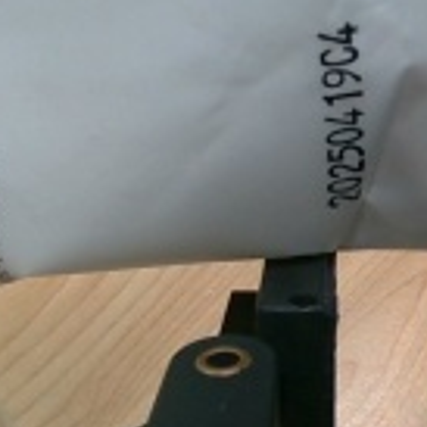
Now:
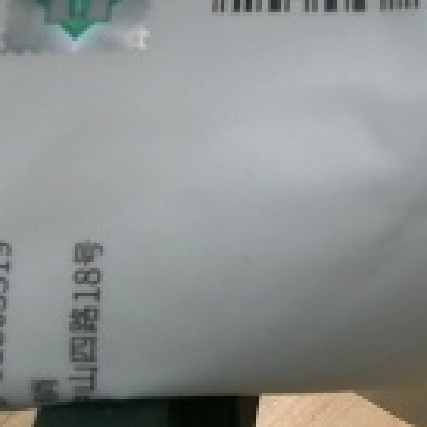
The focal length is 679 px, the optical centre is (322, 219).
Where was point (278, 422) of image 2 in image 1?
hidden
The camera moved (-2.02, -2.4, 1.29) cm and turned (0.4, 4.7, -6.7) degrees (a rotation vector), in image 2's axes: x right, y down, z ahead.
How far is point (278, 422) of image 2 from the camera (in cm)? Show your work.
In image 1: hidden, so can't triangulate
Estimated depth ≈ 20.5 cm
